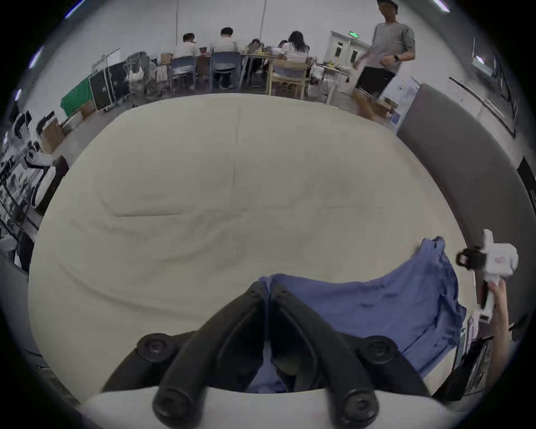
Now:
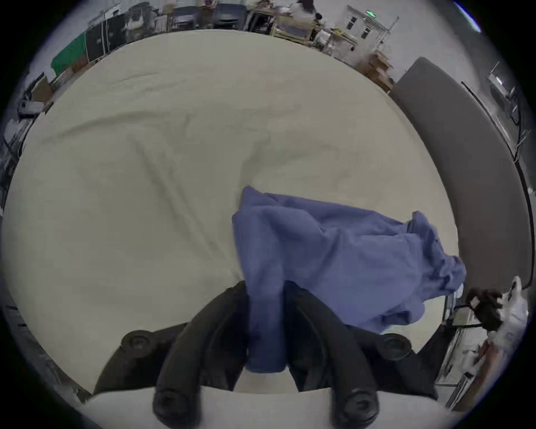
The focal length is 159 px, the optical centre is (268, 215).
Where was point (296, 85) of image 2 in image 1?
[324, 214]
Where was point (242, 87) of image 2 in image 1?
[268, 251]
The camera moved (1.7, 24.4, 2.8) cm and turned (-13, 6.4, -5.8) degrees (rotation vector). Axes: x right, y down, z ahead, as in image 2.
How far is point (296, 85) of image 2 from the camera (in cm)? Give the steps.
Match in image 1: (324, 214)
Lens distortion: too large to triangulate
Estimated depth ~ 29.4 cm
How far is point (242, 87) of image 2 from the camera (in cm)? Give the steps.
Match in image 1: (268, 251)
Lens distortion: too large to triangulate
Estimated depth ~ 23.8 cm
